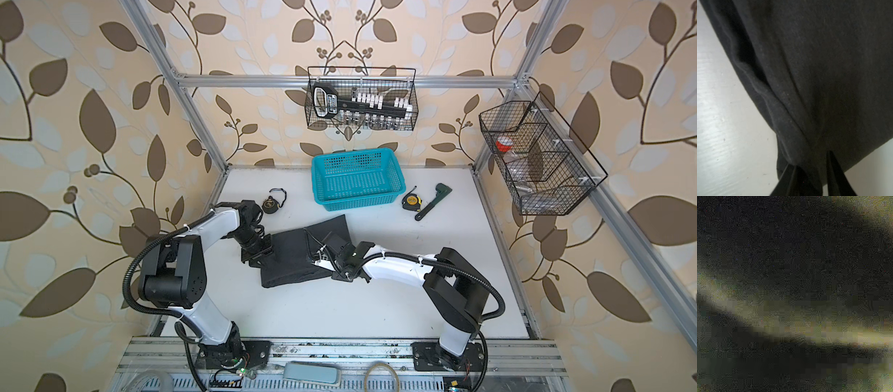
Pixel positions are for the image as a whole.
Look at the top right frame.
Prompt: I need the approach-axis distance from the fingertips to the trousers seen at column 839, row 68. Use cm.
Response: 5.4

Prompt: Horizontal alignment with the trousers seen at column 839, row 68 requires moving which way, left or right?
Response: right

Prompt: The trousers seen at column 839, row 68 relative to the end effector axis, up/down, as seen from the wrist camera (cm)?
Response: 5.9 up

